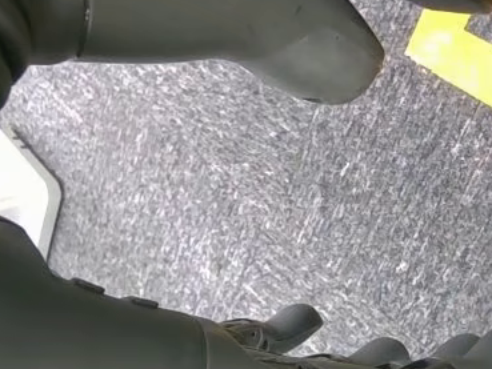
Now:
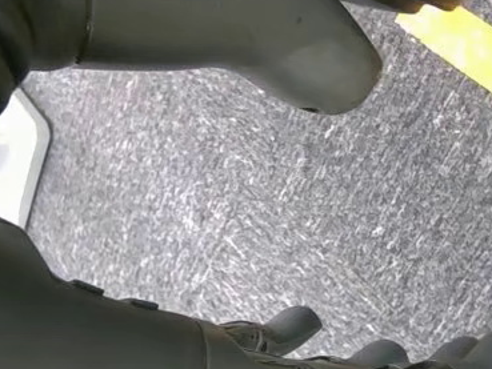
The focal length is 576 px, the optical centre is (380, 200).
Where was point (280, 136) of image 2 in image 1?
[295, 178]
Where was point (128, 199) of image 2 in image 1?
[143, 252]
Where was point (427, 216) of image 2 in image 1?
[452, 248]
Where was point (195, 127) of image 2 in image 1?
[207, 175]
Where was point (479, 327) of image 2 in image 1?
out of view
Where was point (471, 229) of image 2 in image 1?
out of view
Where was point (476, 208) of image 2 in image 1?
out of view
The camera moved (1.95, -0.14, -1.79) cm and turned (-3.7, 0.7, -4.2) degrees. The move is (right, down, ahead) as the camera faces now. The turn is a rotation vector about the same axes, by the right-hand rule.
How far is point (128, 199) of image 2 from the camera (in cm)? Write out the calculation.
Same point in image 1: (143, 252)
Lens distortion: small
Without the rotation = (143, 252) rotated by (3.7, -0.7, 4.2) degrees = (134, 197)
Disparity in x = 134 - 128 = 6 px, too small to triangulate
Estimated depth ~ 117.7 cm
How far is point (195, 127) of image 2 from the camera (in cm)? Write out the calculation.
Same point in image 1: (207, 175)
Lens distortion: small
Without the rotation = (207, 175) rotated by (3.7, -0.7, 4.2) degrees = (202, 124)
Disparity in x = 202 - 195 = 7 px, too small to triangulate
Estimated depth ~ 102.8 cm
